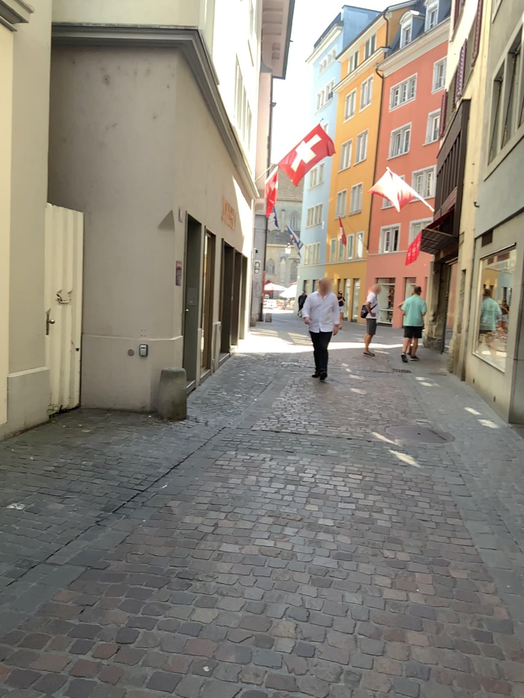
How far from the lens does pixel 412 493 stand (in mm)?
4316

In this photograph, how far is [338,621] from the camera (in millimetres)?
2537

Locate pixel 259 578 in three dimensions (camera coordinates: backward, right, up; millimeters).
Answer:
(-2869, -19, -1136)

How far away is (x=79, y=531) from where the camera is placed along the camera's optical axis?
3.35 m

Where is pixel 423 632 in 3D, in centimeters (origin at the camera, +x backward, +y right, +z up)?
(-251, 69, -123)

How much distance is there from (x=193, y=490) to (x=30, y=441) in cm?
169

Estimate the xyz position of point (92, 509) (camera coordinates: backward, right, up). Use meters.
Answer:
(-3.68, -1.07, -1.03)

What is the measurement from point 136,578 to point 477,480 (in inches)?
122

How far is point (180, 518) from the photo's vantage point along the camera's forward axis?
361cm

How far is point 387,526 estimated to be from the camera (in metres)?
3.65

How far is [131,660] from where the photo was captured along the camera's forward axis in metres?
2.21

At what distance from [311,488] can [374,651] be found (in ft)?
6.43

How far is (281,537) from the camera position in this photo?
3381 mm

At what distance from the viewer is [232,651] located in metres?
2.28

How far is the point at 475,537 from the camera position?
360cm
